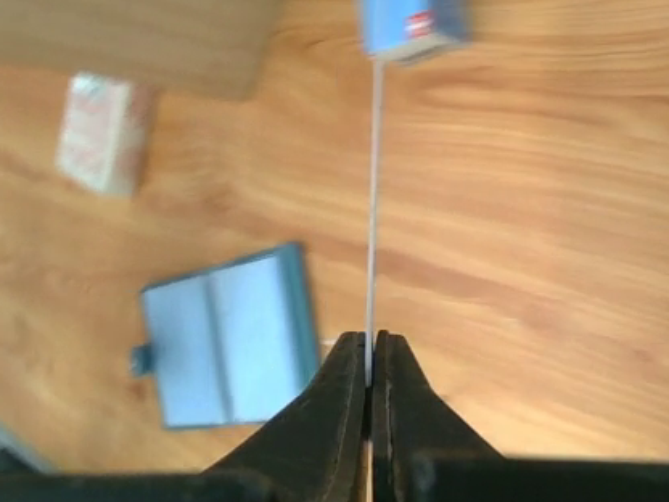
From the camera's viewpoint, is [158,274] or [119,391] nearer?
[158,274]

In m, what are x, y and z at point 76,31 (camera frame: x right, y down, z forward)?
(-0.124, -0.106, 0.340)

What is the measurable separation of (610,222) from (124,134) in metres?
0.34

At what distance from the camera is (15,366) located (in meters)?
0.65

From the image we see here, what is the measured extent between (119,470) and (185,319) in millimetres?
164

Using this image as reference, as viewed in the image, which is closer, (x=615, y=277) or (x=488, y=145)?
(x=615, y=277)

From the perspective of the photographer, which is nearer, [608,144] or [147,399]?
[608,144]

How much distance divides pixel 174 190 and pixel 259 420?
6.75 inches

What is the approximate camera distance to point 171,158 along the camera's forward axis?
48.7 cm

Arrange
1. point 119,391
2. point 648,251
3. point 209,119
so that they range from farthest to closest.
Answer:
point 119,391 → point 209,119 → point 648,251

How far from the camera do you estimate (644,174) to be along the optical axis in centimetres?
28.2

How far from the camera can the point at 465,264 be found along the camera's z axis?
339 millimetres

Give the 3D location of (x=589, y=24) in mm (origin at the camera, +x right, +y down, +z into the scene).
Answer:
(111, -98, 294)

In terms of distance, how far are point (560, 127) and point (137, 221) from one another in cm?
32.7

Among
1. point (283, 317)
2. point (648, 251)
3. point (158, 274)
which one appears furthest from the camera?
point (158, 274)

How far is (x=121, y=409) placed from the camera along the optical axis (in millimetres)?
542

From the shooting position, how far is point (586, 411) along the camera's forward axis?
0.989 feet

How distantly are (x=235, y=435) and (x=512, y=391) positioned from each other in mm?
204

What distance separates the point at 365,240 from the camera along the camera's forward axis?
0.38m

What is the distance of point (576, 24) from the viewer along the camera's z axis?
29.8 cm

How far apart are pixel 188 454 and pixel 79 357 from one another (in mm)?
151

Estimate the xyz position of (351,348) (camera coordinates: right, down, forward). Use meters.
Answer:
(0.003, 0.018, 0.126)

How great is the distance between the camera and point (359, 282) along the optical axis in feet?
1.25
